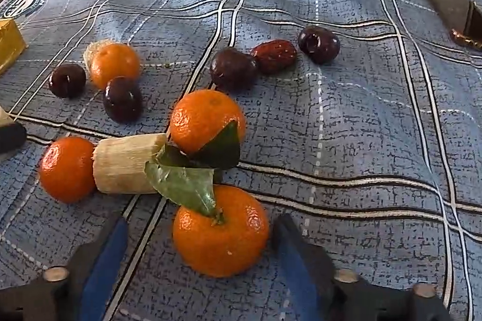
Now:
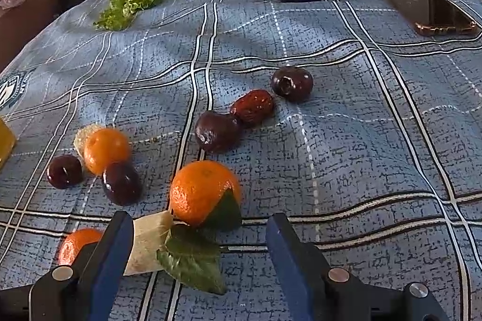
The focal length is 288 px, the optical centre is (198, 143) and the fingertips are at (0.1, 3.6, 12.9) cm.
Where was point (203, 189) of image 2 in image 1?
[207, 116]
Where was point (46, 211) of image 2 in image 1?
[39, 117]
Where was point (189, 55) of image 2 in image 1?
out of view
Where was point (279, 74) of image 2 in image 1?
[308, 31]
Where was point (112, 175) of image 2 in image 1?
[115, 89]
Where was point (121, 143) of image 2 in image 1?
[132, 61]
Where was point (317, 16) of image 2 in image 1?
out of view
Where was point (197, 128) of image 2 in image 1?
[213, 61]
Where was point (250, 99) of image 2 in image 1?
[273, 46]
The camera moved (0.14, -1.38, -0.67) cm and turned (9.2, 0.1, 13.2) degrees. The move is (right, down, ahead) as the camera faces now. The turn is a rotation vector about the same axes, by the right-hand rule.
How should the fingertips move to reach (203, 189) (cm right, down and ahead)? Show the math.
Match in image 1: (207, 116)
Lens distortion: small
Corrected for the turn = (207, 116) rotated by (-9.2, -0.1, -13.2) degrees = (205, 161)
Parallax in y = 161 − 189 = -28 px
Pixels from centre = 161 − 143 = 18 px
Depth = (focal length × move down − pixels from centre × move ahead) / parallax = (288 × (-1.38) − 18 × (-0.67)) / (-28) = (-397.44 − (-12.06)) / (-28) = -385.38 / (-28) = 13.8 cm
Right of the camera = (x − centre x) × depth / focal length = (203 − 198) × 13.8 / 288 = 0.2 cm
Down from the camera = (y − centre y) × depth / focal length = (189 − 143) × 13.8 / 288 = 2.2 cm
From the fingertips = (right, down, depth) − fingertips = (0.2, 2.2, 13.8) − (0.1, 3.6, 12.9) = (0.1, -1.4, 0.9) cm
Between the fingers? maybe
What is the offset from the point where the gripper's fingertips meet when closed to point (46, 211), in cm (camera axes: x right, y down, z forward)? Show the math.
Match in image 1: (39, 117)
Lens distortion: too large to triangulate
Depth by eye ≈ 20.0 cm
Right of the camera ≈ -12.0 cm
Down from the camera ≈ 5.4 cm
From the fingertips = (right, down, depth) − fingertips = (-12.0, 5.4, 20.0) − (0.1, 3.6, 12.9) = (-12.1, 1.8, 7.1) cm
Between the fingers? no
